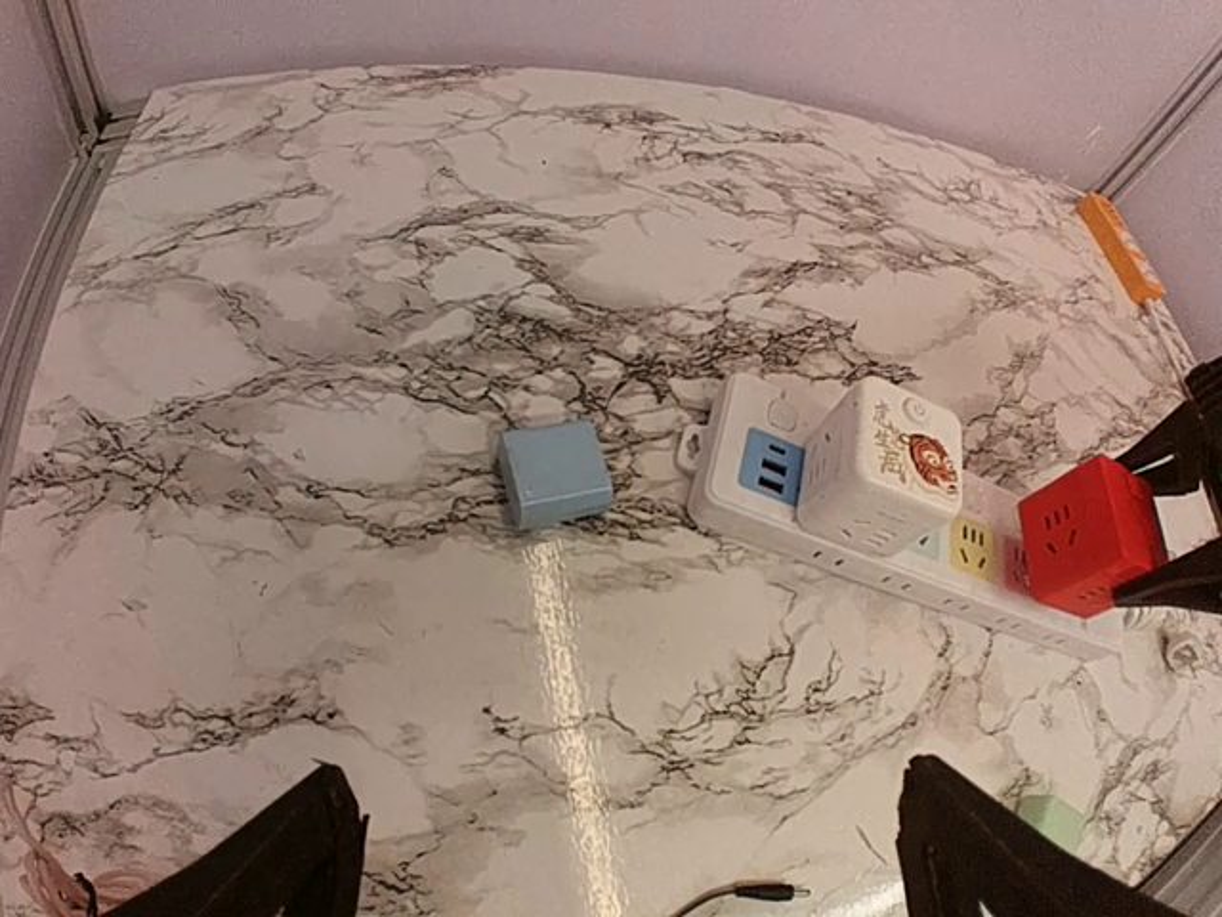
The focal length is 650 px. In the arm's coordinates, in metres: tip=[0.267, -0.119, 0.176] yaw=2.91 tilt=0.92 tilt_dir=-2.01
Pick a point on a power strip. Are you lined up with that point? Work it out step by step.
Power strip: pixel (965, 572)
Where the gripper would land if lowered vertically: (526, 783)
Offset right in the image ≈ 0.221 m
Offset up in the image ≈ 0.093 m
Image right, in the arm's axes = (cos(yaw), sin(yaw)) = (cos(2.91), sin(2.91)) = (-0.973, 0.230)
Image up, in the arm's axes = (-sin(yaw), cos(yaw)) = (-0.230, -0.973)
Move = offset right · image right + offset up · image up = 0.221 · (-0.973, 0.230) + 0.093 · (-0.230, -0.973) = (-0.236, -0.040) m
New position = tip + move = (0.267, -0.119) + (-0.236, -0.040) = (0.031, -0.159) m
Length of the move = √((-0.236)² + (-0.040)²) = 0.239 m
Lined up (within 0.02 m)? 0.239 ≥ 0.02, so no
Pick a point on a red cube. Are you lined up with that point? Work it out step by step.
Red cube: pixel (1093, 533)
Where the gripper would land if lowered vertically: (526, 783)
Offset right in the image ≈ 0.248 m
Offset up in the image ≈ 0.088 m
Image right, in the arm's axes = (cos(yaw), sin(yaw)) = (cos(2.91), sin(2.91)) = (-0.973, 0.230)
Image up, in the arm's axes = (-sin(yaw), cos(yaw)) = (-0.230, -0.973)
Move = offset right · image right + offset up · image up = 0.248 · (-0.973, 0.230) + 0.088 · (-0.230, -0.973) = (-0.262, -0.029) m
New position = tip + move = (0.267, -0.119) + (-0.262, -0.029) = (0.005, -0.148) m
Length of the move = √((-0.262)² + (-0.029)²) = 0.264 m
Lined up (within 0.02 m)? 0.264 ≥ 0.02, so no
